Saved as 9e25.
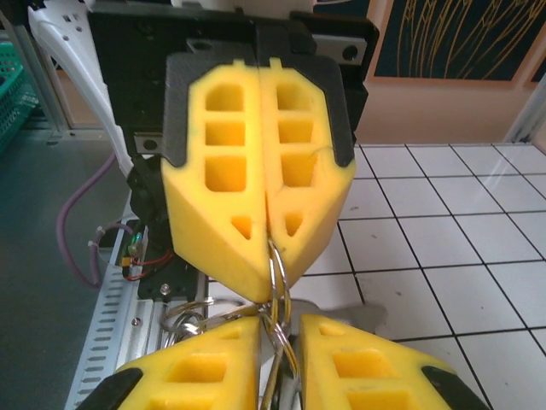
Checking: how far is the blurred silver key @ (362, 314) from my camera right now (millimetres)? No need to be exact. 421
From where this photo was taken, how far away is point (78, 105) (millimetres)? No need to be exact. 639
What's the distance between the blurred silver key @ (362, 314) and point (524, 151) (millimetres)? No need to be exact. 581
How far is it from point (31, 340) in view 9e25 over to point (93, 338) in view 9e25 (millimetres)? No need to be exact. 67
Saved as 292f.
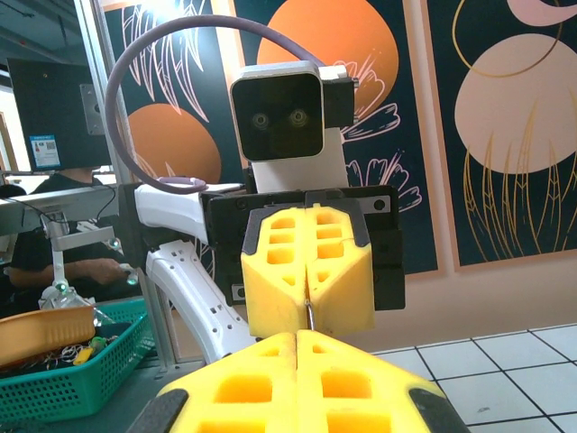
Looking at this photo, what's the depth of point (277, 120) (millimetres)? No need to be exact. 174
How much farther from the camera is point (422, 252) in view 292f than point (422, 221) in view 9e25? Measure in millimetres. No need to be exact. 159
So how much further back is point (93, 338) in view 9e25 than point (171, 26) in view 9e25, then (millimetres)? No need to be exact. 271
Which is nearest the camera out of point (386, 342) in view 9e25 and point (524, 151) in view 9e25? point (386, 342) in view 9e25
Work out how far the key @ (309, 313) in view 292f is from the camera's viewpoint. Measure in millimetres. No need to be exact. 113
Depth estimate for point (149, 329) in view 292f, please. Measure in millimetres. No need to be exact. 828
